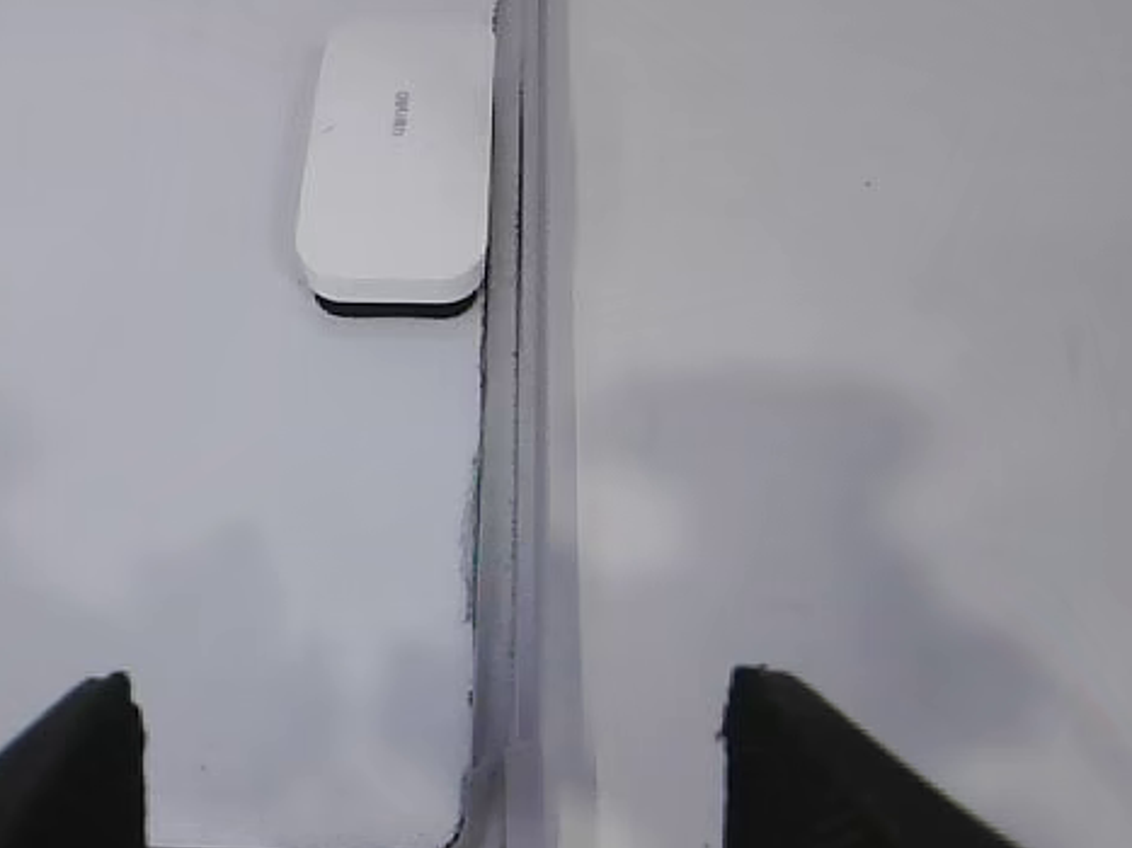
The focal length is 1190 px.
the eraser breadth: 6.5 cm
